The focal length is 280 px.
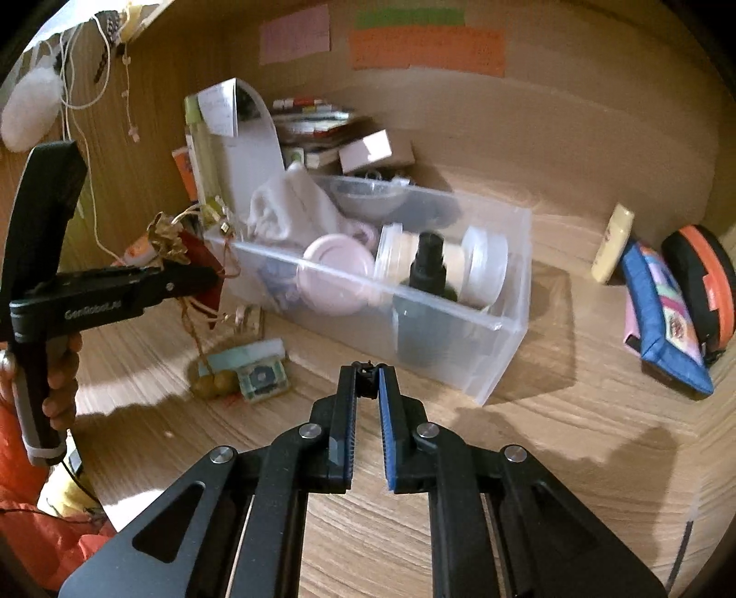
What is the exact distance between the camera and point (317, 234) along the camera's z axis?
24.5 centimetres

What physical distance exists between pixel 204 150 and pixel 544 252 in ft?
1.560

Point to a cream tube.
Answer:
(612, 244)

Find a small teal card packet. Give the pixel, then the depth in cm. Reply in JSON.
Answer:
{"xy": [258, 368], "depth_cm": 18.6}

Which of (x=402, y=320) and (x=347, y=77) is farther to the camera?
(x=347, y=77)

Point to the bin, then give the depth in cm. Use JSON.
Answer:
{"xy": [511, 350], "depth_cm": 12.8}

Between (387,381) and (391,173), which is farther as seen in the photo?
(391,173)

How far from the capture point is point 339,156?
12.46 inches

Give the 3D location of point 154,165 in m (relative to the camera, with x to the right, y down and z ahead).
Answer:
(-0.325, -0.220, 0.315)

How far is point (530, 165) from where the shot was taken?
0.264 meters

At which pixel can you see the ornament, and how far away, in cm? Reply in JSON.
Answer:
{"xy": [166, 239], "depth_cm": 15.1}

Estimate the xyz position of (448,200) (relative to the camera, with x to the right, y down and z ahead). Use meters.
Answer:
(0.080, -0.100, 0.248)

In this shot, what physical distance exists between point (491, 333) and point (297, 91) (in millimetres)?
435

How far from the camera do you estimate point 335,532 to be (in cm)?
11.6

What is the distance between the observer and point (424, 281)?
0.497 ft

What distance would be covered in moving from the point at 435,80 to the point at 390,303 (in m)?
0.294

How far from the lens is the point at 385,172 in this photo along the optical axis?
0.319 m

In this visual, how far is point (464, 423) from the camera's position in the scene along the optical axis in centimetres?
16.1

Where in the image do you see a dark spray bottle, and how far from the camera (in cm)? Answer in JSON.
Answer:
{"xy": [426, 276], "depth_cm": 15.0}

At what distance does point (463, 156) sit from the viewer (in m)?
0.303

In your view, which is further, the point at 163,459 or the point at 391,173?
the point at 391,173

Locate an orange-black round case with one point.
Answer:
(704, 281)

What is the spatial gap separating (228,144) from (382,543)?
1.488ft
